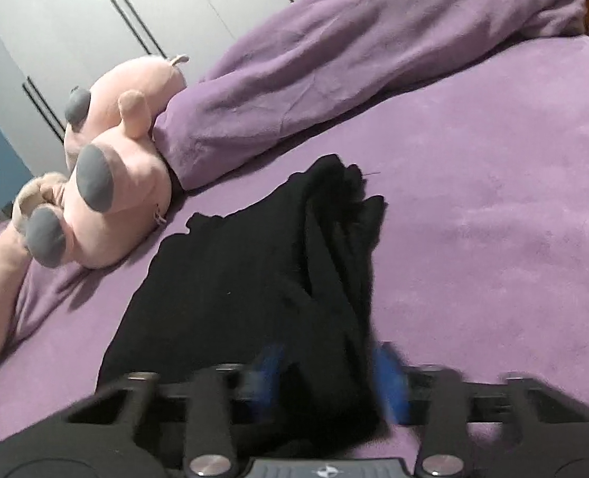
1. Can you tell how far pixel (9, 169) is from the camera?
Approximately 83.8 in.
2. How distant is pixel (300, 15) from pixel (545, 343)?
They're about 20.0 in apart.
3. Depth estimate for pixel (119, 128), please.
The depth is 25.2 in.
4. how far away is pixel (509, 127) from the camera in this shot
Estimated at 10.5 in.
